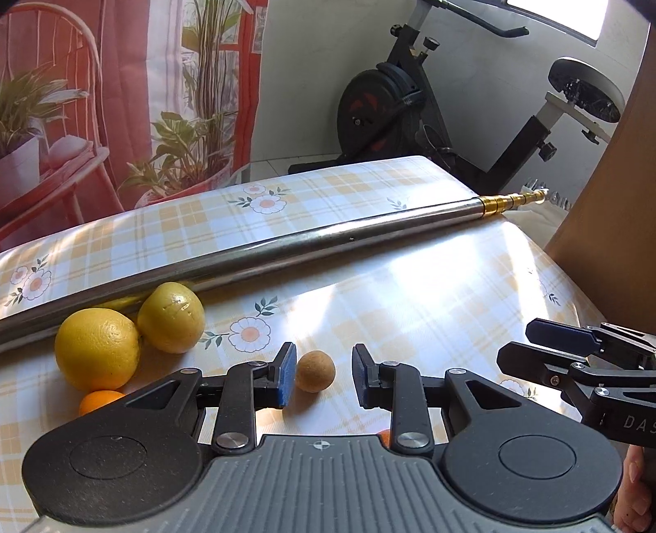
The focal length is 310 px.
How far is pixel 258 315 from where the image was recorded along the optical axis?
22.9 cm

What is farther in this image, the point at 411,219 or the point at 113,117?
the point at 113,117

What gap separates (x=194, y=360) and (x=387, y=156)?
106.2 cm

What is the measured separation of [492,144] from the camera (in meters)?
0.95

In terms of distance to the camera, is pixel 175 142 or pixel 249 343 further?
pixel 175 142

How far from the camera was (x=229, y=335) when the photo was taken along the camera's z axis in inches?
8.39

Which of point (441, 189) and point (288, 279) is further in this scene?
point (441, 189)

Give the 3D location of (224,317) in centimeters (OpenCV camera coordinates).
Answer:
(-7.4, 3.0, 22.3)

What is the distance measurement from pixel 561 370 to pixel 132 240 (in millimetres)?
350

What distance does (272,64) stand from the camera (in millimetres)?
1010

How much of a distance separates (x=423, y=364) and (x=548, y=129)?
737mm

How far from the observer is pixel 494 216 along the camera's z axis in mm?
399

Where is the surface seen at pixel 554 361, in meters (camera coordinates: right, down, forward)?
(0.118, 0.043, 0.119)

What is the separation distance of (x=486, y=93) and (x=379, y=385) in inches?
48.44

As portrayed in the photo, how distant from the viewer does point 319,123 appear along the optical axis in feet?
4.28

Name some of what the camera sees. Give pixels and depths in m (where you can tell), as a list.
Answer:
- printed curtain [123, 103]: 0.436 m
- greenish-yellow lemon [171, 318]: 0.173 m
- exercise bike [410, 103]: 0.880 m
- checked tablecloth [410, 295]: 0.266 m
- small orange mandarin [101, 402]
- long steel telescopic pole [287, 246]: 0.248 m

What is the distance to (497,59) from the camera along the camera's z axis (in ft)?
2.55

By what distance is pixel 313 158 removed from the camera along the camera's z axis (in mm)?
1411
